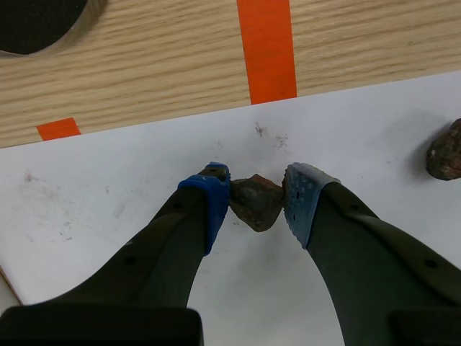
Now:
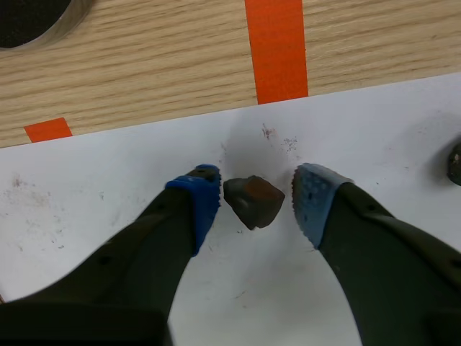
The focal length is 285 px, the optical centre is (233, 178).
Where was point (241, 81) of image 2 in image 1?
[236, 84]
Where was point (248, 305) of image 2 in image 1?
[244, 293]
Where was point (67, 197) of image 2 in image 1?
[75, 191]
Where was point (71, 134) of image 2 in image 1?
[80, 133]
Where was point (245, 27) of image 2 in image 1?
[239, 35]
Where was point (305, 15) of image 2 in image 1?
[293, 24]
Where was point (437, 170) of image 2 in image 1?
[417, 164]
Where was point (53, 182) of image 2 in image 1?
[62, 177]
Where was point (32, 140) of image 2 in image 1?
[43, 139]
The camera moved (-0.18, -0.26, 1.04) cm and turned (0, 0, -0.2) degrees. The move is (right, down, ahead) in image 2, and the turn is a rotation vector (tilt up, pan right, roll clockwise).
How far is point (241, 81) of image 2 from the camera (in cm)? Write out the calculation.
Same point in image 1: (236, 84)
Lens distortion: small
Without the rotation = (236, 84) rotated by (0, 0, 0.2) degrees = (236, 84)
Parallax in x = 236 − 241 = -5 px, too small to triangulate
Depth ≈ 11.0 cm
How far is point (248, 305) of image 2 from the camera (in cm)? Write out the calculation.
Same point in image 1: (244, 293)
Lens distortion: small
Without the rotation = (244, 293) rotated by (0, 0, 0.2) degrees = (244, 293)
Parallax in y = 293 − 305 = -12 px
Pixels from centre = 293 − 178 = 115 px
Depth = (focal length × move down − pixels from centre × move ahead) ÷ parallax = (285 × (-0.26) − 115 × 1.04) ÷ (-12) = (-74.1 − 119.6) ÷ (-12) = -193.7 ÷ (-12) = 16.1 cm
